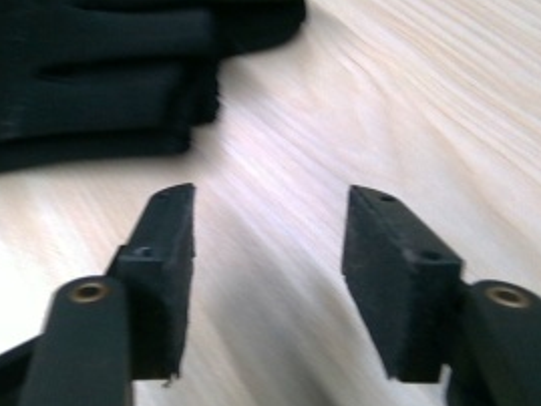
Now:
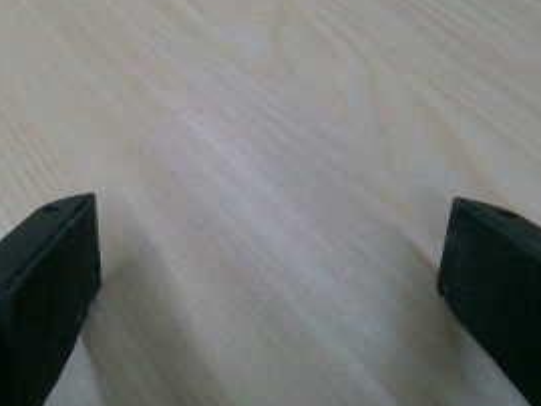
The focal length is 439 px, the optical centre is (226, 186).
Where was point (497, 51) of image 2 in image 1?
[506, 81]
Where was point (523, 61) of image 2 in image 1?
[530, 90]
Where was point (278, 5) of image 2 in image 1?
[305, 41]
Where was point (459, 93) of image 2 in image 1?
[468, 120]
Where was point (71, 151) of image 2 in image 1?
[128, 173]
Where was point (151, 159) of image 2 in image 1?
[195, 180]
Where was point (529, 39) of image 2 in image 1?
[537, 69]
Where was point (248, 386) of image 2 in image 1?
[273, 370]
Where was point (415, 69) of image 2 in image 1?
[427, 99]
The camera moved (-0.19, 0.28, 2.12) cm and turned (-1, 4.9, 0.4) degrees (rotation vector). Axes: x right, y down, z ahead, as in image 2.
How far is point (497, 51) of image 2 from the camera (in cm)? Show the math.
In image 1: (506, 81)
Lens distortion: small
Corrected for the turn = (506, 81) rotated by (1, -4.9, -0.4) degrees = (456, 76)
Shift in x = 456 − 497 = -41 px
Pixels from centre = 456 − 226 = 230 px
Depth = (focal length × move right − pixels from centre × move ahead) ÷ shift = (439 × (-0.19) − 230 × 2.12) ÷ (-41) = (-83.41 − 487.6) ÷ (-41) = -571.01 ÷ (-41) = 13.9 cm
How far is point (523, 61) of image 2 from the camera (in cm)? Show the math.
In image 1: (530, 90)
Lens distortion: small
Corrected for the turn = (530, 90) rotated by (1, -4.9, -0.4) degrees = (478, 85)
Shift in x = 478 − 523 = -45 px
Pixels from centre = 478 − 226 = 252 px
Depth = (focal length × move right − pixels from centre × move ahead) ÷ shift = (439 × (-0.19) − 252 × 2.12) ÷ (-45) = (-83.41 − 534.24) ÷ (-45) = -617.65 ÷ (-45) = 13.7 cm
